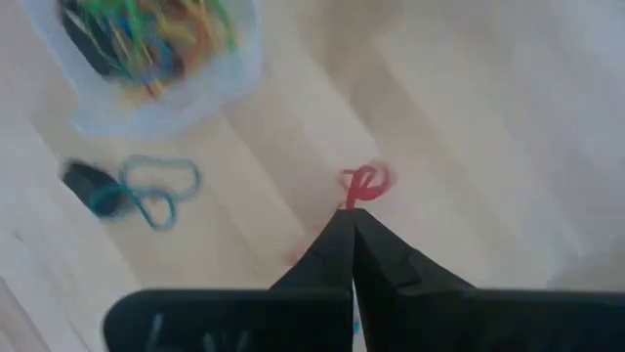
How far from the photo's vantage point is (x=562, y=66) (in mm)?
284

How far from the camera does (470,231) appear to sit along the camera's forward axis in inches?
10.85

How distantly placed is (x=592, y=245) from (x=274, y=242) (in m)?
0.28

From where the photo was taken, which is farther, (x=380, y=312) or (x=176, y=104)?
(x=176, y=104)

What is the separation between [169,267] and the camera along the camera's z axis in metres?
0.27

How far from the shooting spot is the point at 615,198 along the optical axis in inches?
10.97

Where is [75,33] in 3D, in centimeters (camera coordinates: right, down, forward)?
(-18.6, -11.3, 24.8)

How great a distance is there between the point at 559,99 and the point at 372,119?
170 mm

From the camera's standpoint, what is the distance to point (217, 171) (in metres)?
0.28

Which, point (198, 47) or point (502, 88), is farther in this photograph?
point (502, 88)

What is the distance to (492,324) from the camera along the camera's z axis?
0.04 meters

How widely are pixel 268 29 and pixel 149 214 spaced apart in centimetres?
19.2

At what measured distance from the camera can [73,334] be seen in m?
0.27

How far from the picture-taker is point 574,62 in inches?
11.19

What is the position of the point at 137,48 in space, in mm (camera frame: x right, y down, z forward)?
(-139, -102, 250)

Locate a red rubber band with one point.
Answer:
[365, 182]

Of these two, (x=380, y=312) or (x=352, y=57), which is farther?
(x=352, y=57)

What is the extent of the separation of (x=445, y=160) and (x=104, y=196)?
28.7 centimetres
